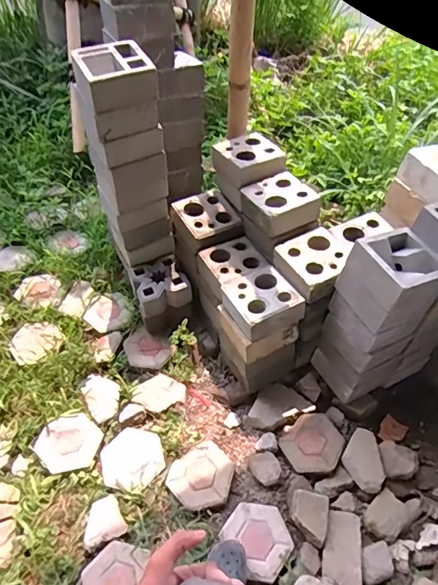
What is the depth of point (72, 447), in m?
1.468
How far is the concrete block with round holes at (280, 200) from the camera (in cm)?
149.2
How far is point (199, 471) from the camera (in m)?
1.379
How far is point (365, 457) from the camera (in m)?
1.420
